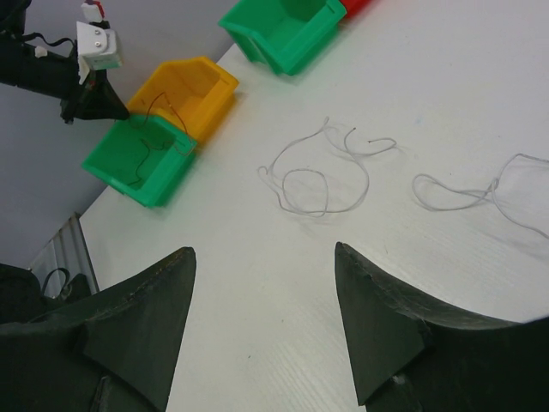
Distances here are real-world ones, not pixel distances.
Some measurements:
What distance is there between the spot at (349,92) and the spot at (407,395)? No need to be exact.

It comes to 39 cm.

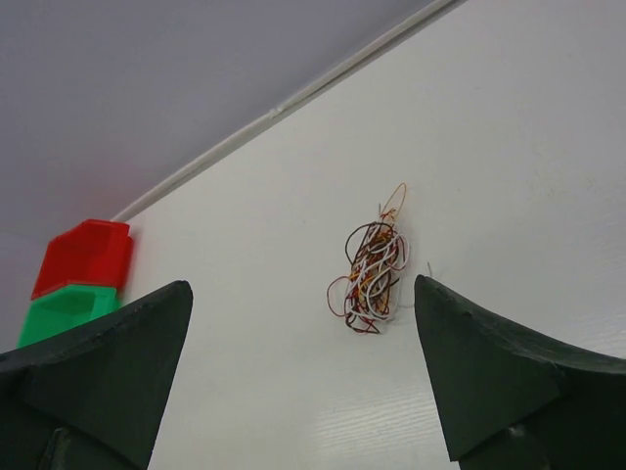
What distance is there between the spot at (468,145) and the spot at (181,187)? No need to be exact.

It comes to 49 cm.

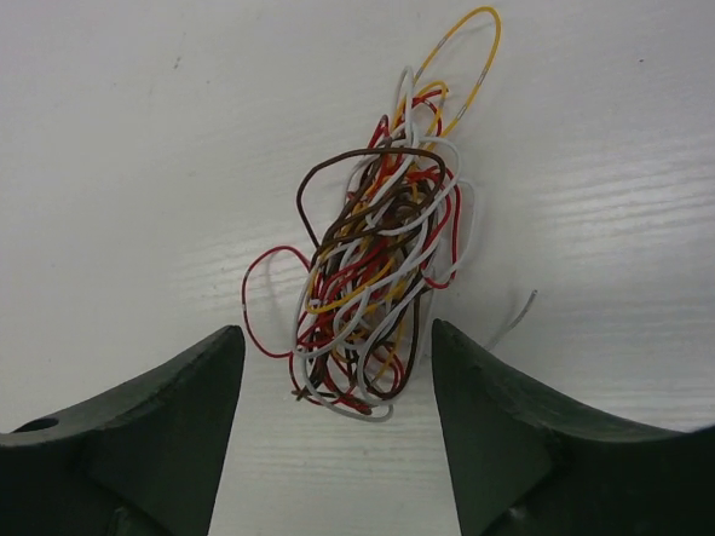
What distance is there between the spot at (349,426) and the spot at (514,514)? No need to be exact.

It comes to 14 cm.

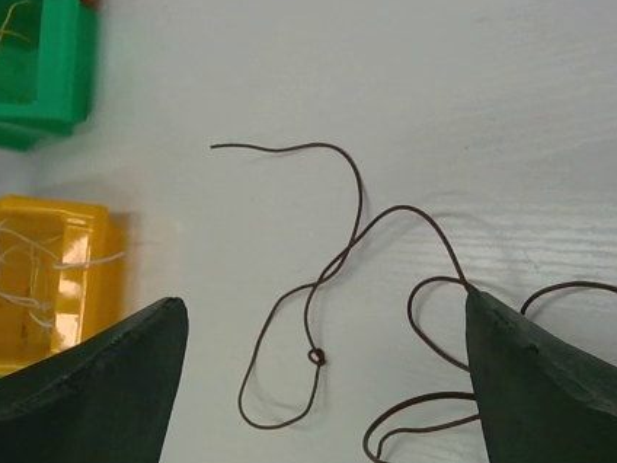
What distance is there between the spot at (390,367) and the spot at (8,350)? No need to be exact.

It comes to 34 cm.

